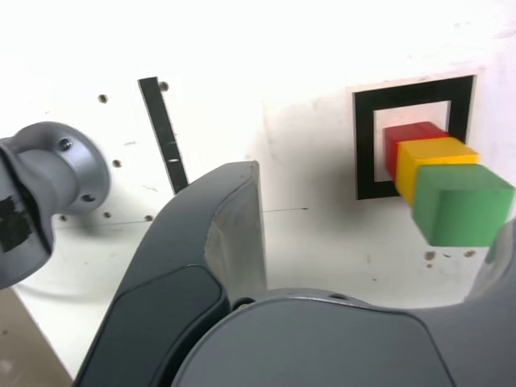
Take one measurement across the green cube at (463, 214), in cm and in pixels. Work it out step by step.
Actual size ≈ 5.3 cm
Edge pixels: (463, 164), (463, 246)
Apparent size = 246 − 164 = 82 px
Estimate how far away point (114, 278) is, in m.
0.41
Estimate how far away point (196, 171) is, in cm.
32.4
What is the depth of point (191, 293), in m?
0.07
